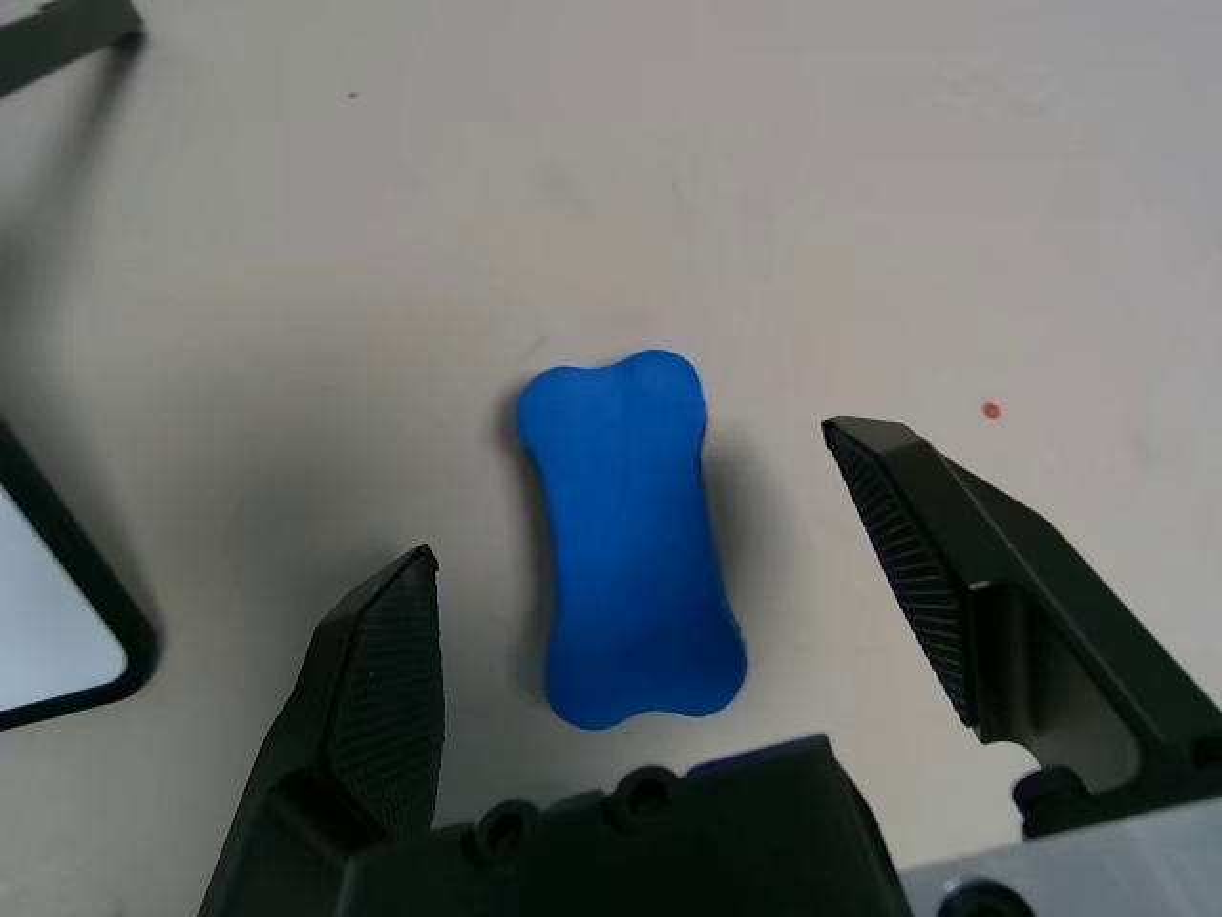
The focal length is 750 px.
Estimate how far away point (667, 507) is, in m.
0.14
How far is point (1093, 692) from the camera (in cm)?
6.8
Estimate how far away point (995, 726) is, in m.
0.09
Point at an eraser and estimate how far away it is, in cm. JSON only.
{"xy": [631, 554], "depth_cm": 14.3}
